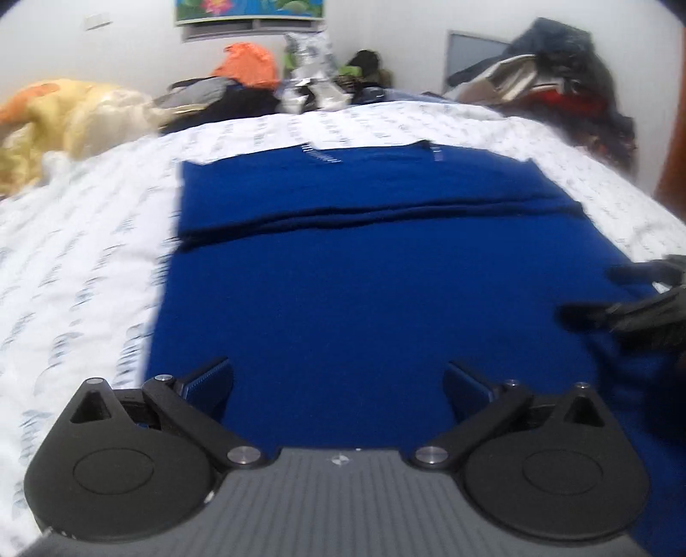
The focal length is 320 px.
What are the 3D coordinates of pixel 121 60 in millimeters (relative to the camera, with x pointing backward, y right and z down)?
(-1267, -1374, -1447)

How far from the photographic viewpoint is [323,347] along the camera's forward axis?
0.161 metres

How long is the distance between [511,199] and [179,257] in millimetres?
323

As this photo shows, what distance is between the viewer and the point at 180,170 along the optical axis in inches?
13.15

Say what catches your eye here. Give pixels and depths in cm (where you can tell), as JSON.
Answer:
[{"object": "dark blue garment", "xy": [365, 279], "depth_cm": 20.1}, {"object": "yellow-orange blanket", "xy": [73, 116]}]

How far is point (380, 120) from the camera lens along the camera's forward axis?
58.2 cm

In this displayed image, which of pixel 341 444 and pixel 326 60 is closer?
pixel 341 444

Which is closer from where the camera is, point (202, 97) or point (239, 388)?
point (239, 388)

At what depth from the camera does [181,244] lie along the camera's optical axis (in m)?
0.234

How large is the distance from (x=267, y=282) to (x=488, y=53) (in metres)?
2.419

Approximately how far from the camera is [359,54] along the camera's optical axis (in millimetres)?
2321

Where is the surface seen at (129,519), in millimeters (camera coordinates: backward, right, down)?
(-35, -36, 40)

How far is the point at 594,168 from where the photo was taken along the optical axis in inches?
19.47

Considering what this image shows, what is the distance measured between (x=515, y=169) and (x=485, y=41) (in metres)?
2.109

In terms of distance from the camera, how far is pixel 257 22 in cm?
168.9

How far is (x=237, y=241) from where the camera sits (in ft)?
0.764

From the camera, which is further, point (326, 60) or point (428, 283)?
point (326, 60)

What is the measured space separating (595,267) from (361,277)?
0.719 feet
